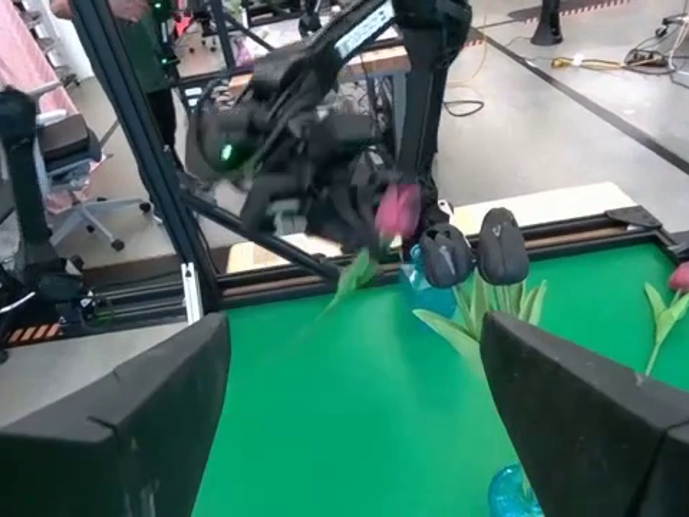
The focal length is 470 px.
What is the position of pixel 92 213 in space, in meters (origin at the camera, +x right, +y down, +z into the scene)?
(-1.596, -0.287, 2.830)

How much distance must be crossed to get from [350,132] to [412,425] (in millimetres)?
359

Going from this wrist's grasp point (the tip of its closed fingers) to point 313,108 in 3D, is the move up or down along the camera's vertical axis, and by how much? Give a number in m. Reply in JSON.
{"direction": "up", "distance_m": 0.164}

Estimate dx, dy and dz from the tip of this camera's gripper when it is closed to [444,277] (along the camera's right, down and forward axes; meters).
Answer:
(0.069, -0.004, 0.233)

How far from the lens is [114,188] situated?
9.971 ft

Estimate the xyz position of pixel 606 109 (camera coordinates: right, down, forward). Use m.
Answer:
(1.623, -0.926, 3.006)

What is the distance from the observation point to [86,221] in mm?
2752

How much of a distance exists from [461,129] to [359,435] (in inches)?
111.77

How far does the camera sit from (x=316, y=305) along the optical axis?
0.77 m

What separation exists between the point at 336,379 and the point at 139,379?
598 millimetres

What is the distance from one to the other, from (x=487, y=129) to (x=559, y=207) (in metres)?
2.35

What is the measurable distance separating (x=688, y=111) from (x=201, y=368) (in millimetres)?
3522

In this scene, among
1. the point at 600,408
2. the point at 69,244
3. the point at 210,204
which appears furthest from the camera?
the point at 69,244

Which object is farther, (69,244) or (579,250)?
(69,244)

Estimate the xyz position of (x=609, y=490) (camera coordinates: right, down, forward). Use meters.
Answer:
(0.039, 0.034, 0.072)

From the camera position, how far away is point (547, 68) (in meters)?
3.67

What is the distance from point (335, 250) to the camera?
0.87 meters

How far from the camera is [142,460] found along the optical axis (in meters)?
0.06

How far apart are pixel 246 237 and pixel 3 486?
0.68m

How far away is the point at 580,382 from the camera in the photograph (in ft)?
0.25

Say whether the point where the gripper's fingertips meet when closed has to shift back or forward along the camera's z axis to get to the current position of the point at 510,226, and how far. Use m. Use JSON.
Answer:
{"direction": "forward", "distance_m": 0.238}

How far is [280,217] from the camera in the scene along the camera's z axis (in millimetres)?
422

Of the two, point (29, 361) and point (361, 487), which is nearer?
point (361, 487)

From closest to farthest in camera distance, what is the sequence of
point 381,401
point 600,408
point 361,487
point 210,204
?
point 600,408, point 361,487, point 381,401, point 210,204

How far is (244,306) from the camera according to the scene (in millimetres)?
796

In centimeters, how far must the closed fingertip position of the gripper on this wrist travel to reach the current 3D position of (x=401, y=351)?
57.8

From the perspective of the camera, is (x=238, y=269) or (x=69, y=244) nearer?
(x=238, y=269)
